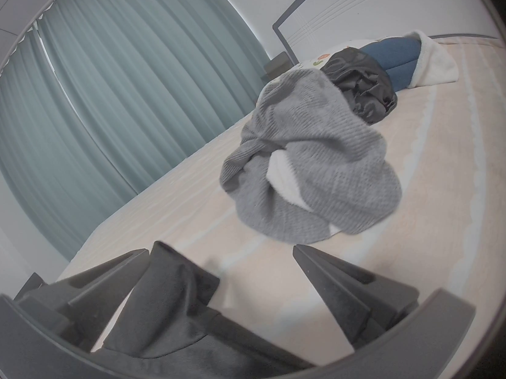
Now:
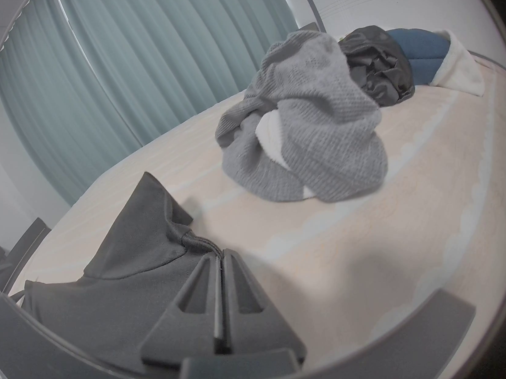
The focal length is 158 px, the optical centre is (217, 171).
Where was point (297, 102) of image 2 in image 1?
[308, 144]
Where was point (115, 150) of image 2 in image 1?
[109, 200]
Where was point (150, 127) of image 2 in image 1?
[144, 175]
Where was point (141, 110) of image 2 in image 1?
[132, 157]
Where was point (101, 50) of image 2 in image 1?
[89, 100]
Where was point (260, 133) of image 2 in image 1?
[272, 177]
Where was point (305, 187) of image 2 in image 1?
[331, 225]
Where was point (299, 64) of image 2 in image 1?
[300, 105]
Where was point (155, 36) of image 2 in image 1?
[140, 84]
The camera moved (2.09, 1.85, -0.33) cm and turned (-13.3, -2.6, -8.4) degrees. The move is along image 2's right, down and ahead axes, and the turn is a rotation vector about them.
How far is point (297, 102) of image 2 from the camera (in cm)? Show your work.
In image 1: (308, 144)
Lens distortion: too large to triangulate
Depth ≈ 11.3 cm
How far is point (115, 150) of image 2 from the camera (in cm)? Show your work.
In image 1: (109, 200)
Lens distortion: too large to triangulate
Depth ≈ 139.2 cm
